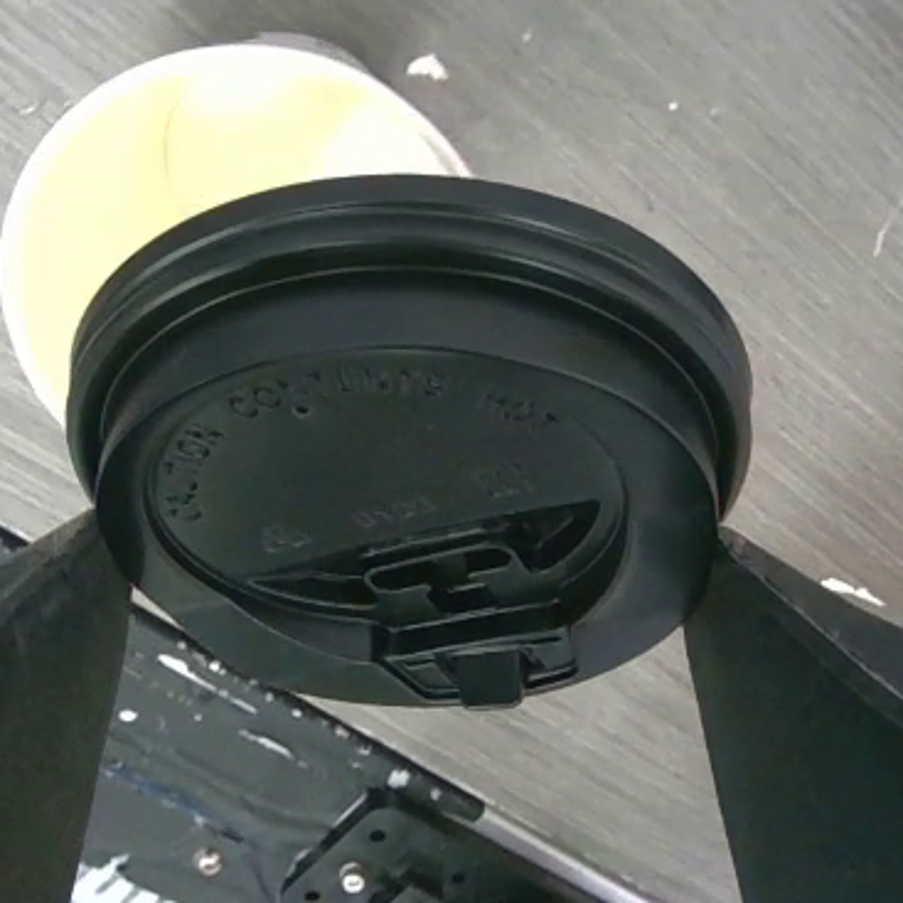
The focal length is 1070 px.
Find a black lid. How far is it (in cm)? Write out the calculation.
Pixel: (407, 421)
Endpoints: (69, 430), (745, 450)
Apparent size = √((745 − 69)² + (450 − 430)²) = 676 px
Real size ≈ 8.1 cm
Distance = focal length × real size ÷ apparent size = 1070 × 8.1 ÷ 676 = 12.8 cm
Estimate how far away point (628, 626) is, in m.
0.140
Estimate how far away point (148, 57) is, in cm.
27.4
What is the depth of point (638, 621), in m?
0.139
